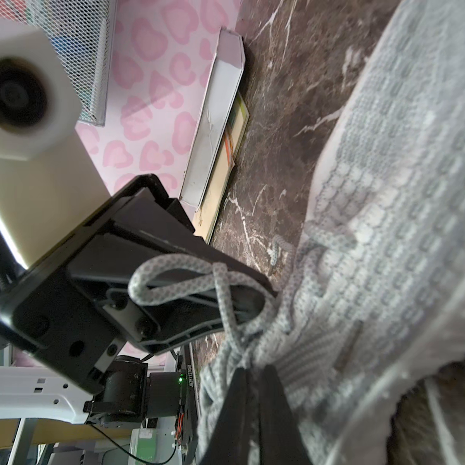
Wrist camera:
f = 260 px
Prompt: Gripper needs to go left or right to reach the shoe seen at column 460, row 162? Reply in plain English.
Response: My answer: right.

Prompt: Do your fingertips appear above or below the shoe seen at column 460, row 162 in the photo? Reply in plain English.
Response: The fingertips appear below the shoe seen at column 460, row 162 in the photo.

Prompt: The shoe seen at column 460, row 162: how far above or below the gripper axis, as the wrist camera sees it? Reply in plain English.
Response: 2.9 in up in the tool frame.

